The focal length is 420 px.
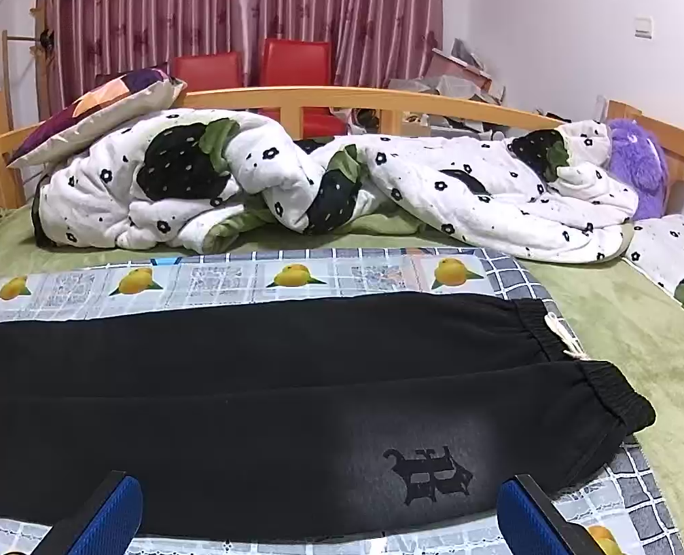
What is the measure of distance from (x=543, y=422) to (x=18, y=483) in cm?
50.4

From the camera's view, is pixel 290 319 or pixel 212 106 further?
pixel 212 106

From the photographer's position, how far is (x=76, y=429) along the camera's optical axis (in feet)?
1.013

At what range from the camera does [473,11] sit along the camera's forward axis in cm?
215.5

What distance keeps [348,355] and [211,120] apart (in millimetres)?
522

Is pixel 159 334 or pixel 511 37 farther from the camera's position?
pixel 511 37

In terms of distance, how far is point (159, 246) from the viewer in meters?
0.734

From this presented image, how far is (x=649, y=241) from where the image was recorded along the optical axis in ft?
2.850

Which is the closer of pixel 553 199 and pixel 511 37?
pixel 553 199

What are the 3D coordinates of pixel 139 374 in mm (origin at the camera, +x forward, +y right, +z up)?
(417, -225, -102)

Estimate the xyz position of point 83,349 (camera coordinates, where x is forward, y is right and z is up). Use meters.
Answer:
(0.447, -0.322, -0.077)

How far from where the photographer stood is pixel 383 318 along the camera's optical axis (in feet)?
1.706

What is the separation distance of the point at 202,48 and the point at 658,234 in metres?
2.258

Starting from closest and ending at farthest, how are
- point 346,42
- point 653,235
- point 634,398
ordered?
point 634,398 < point 653,235 < point 346,42

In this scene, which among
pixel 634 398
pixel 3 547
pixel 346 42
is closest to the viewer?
pixel 3 547

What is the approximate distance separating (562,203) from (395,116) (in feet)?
1.642

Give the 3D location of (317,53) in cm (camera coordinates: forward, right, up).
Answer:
(204.5, -11.3, 122.8)

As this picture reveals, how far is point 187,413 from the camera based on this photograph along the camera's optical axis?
351 mm

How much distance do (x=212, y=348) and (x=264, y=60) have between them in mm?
2009

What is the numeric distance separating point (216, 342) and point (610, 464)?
1.511 feet

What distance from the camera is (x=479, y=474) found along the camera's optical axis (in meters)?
0.311

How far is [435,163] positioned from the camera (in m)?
0.962

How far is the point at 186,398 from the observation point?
0.368 m
